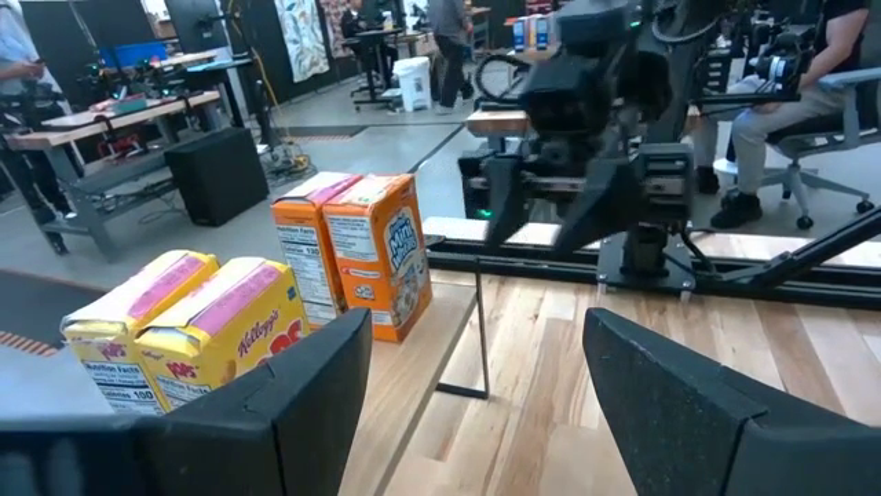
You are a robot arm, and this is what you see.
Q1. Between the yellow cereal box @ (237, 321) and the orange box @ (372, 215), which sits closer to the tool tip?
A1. The yellow cereal box is nearer.

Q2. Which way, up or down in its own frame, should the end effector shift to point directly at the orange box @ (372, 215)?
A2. It's down in the gripper's frame.

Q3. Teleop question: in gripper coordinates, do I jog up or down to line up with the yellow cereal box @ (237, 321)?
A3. It's down in the gripper's frame.

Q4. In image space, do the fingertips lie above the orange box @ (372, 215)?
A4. No.

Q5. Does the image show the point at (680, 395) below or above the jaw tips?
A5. In the image, the point at (680, 395) is below the jaw tips.

